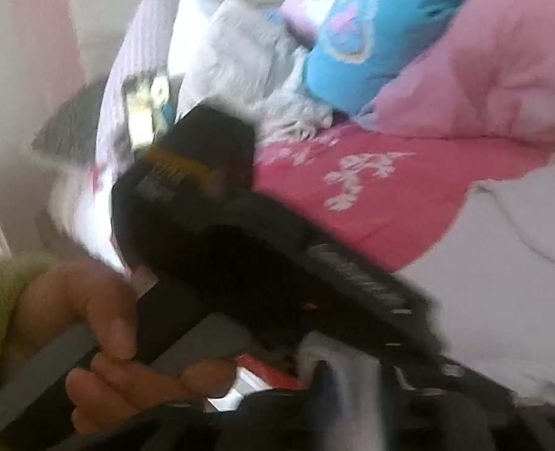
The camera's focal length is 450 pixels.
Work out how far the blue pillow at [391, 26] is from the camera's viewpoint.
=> About 19 in.
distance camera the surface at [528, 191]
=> Close to 15 in.
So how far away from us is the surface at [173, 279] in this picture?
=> Approximately 7 in.
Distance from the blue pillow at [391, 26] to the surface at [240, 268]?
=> They're about 17 in apart.
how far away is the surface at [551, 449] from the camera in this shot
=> Somewhere near 2 in.
